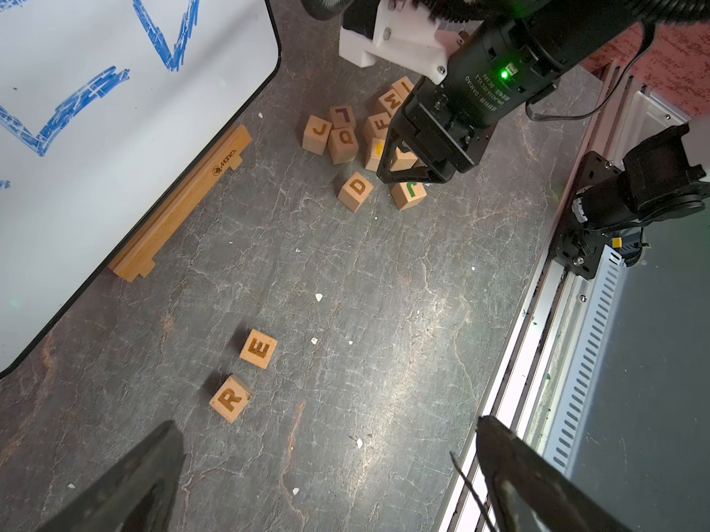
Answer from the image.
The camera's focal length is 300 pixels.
depth at the spot at column 534, row 377 (centimetres): 41.0
farther item, the spot at column 488, row 193 vs the spot at column 536, row 93: spot at column 488, row 193
the spot at column 443, row 88 depth from viewpoint (centimetres): 22.0
estimated depth of the spot at column 672, row 56 (centimetres): 56.5
measured depth of the spot at column 70, row 56 (centimetres): 18.7
the spot at column 473, row 114 depth from viewpoint (centimetres): 21.9
